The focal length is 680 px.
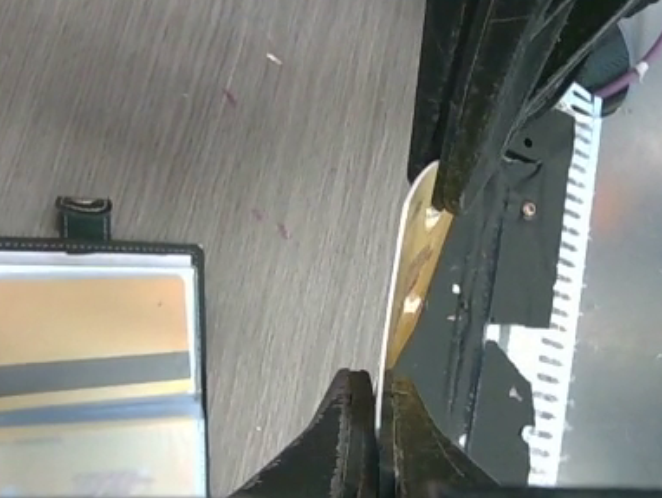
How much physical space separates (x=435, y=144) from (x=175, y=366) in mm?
219

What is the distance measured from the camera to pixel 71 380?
29.7 cm

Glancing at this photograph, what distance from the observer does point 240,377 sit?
0.33 metres

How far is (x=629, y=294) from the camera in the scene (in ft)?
1.44

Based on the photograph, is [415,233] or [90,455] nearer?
[415,233]

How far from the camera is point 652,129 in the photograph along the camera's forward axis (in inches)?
18.89

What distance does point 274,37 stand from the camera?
0.38 meters

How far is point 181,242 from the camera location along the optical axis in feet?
1.10

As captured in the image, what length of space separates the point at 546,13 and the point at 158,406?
0.25m

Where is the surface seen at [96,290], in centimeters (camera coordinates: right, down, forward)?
(-10.3, 1.9, 30.9)

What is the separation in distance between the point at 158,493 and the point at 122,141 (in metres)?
0.16

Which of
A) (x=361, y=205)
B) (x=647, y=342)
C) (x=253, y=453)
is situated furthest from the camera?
(x=647, y=342)

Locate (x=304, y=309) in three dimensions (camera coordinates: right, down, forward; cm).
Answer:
(-1.3, 3.2, 35.2)

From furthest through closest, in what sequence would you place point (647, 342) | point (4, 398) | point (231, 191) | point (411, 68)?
point (647, 342)
point (411, 68)
point (231, 191)
point (4, 398)

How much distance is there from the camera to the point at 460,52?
0.12 meters

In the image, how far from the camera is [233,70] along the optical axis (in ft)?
1.19

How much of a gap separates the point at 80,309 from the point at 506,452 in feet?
0.79

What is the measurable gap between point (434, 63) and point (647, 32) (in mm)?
447

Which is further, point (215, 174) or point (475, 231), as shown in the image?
point (475, 231)

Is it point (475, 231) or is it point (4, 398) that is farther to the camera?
point (475, 231)

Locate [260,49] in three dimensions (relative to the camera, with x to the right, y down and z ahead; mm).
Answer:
(-36, -105, 372)

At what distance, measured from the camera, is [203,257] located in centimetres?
33.8

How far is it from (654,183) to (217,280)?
1.049 feet
